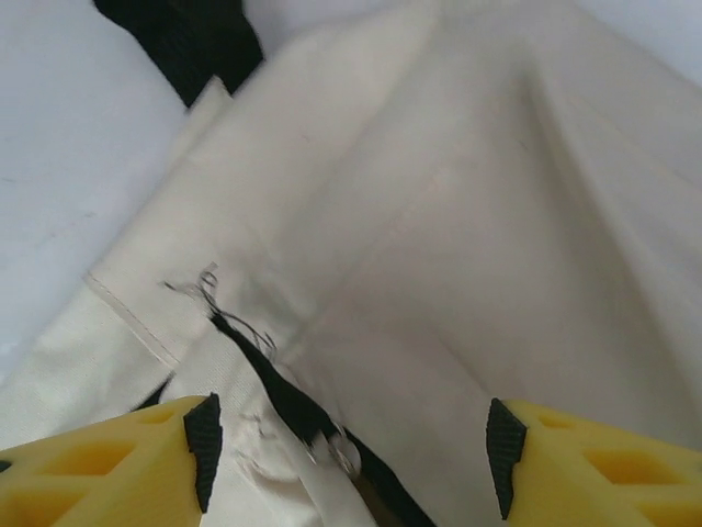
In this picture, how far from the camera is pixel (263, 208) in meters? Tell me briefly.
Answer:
Pixel (263, 208) sits 0.164 m from the camera.
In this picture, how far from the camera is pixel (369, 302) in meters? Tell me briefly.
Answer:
Pixel (369, 302) sits 0.150 m from the camera.
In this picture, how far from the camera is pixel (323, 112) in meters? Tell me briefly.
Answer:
Pixel (323, 112) sits 0.168 m from the camera.
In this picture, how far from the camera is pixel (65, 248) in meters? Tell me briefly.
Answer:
Pixel (65, 248) sits 0.192 m from the camera.
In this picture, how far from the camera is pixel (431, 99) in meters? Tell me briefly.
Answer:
Pixel (431, 99) sits 0.160 m from the camera.
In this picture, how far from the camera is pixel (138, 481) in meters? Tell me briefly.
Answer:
Pixel (138, 481) sits 0.061 m from the camera.
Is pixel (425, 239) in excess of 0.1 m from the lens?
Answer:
yes
